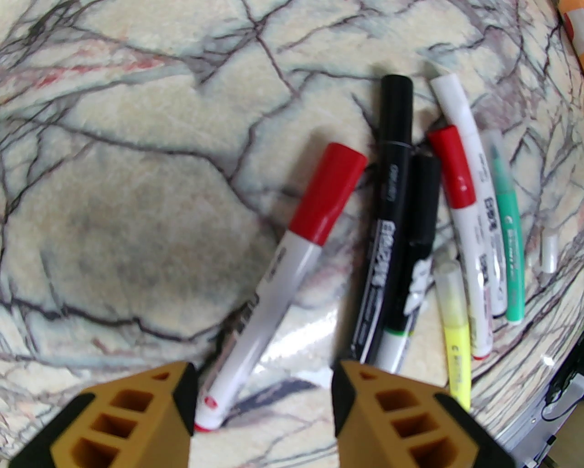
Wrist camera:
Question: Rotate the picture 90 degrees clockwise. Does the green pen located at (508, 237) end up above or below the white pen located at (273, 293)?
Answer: below

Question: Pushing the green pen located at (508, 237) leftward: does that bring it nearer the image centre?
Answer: yes

